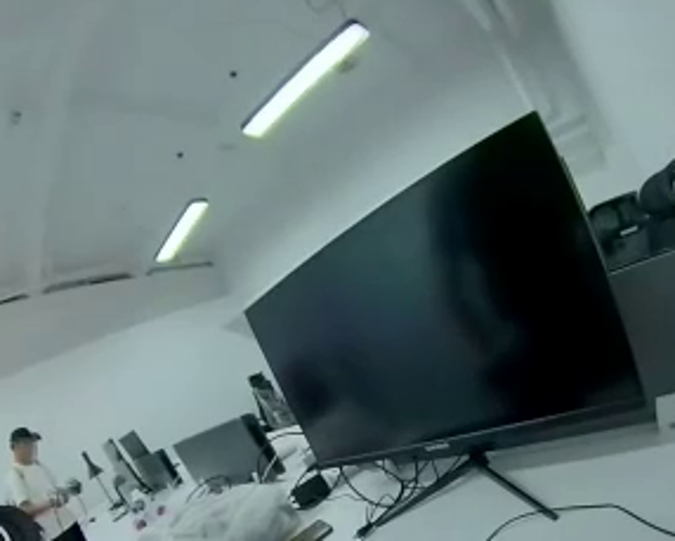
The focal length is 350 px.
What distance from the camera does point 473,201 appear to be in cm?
40.9

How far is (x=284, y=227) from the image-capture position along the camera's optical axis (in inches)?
171.16

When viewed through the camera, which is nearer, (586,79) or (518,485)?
(518,485)

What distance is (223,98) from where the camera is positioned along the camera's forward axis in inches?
121.10

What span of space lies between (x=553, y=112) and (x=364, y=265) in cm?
300.3

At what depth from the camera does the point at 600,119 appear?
7.884 ft

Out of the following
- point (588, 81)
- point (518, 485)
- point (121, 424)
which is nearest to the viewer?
point (518, 485)

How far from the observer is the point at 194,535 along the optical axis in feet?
1.865

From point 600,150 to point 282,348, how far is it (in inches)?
123.65

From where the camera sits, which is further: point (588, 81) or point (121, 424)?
point (121, 424)

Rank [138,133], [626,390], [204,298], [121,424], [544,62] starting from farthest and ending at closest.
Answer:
[204,298] > [121,424] > [138,133] > [544,62] > [626,390]

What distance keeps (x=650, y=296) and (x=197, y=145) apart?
375.6 cm

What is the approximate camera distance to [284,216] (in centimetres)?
431.4

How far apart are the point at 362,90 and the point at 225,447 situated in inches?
128.03

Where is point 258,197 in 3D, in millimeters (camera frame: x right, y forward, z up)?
(-945, 4519, 879)

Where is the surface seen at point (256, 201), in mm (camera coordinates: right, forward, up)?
(-978, 4544, 828)

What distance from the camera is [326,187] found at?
3.882 m

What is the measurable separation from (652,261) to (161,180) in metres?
4.065

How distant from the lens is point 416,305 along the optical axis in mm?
474

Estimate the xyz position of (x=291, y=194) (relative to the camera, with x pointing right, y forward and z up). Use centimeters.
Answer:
(-51.5, 419.3, 83.8)

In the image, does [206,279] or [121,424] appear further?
[206,279]

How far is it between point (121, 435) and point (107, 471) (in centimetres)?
76.0

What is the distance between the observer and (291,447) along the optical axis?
127.7 cm
